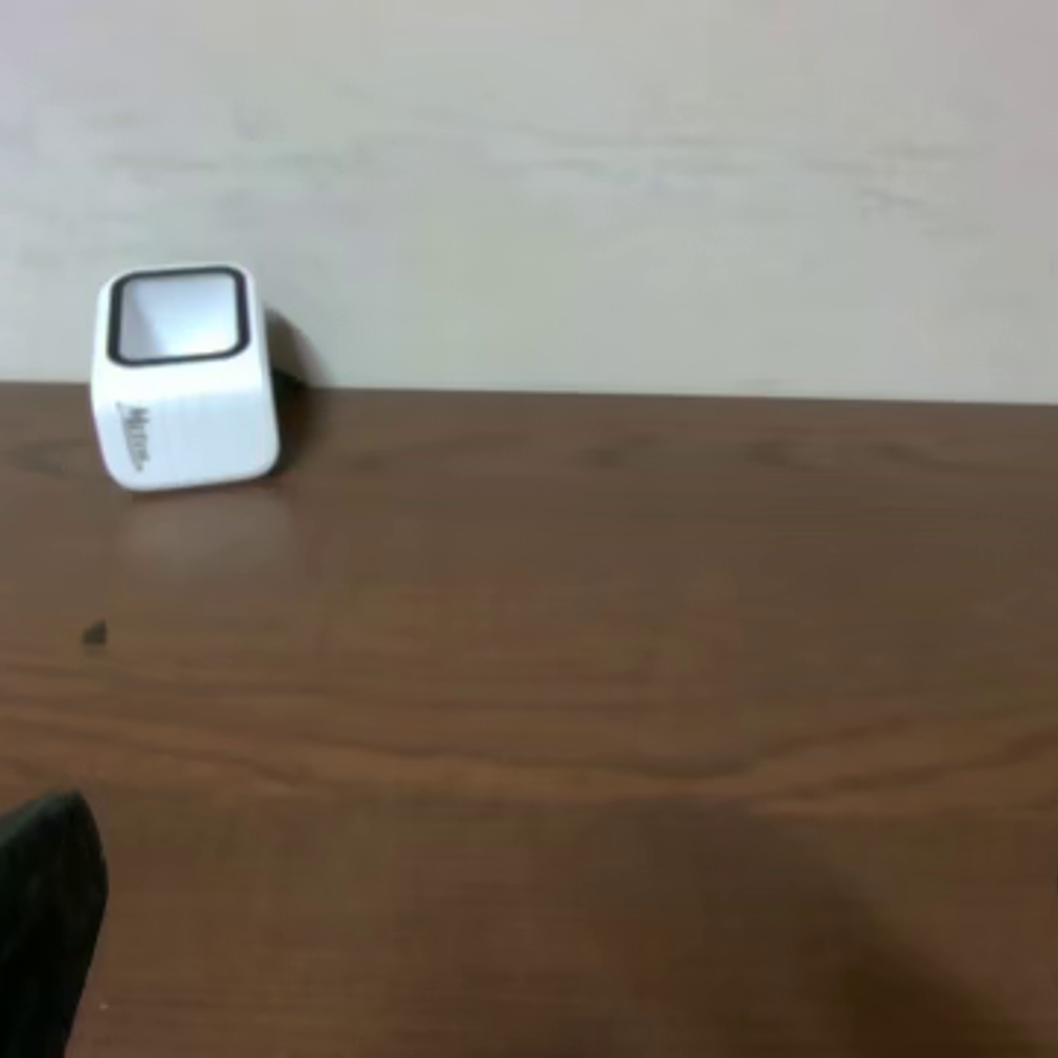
In reality, the scanner is 3 in wide.
Relative to the camera, the scanner sits at a depth of 19 in.
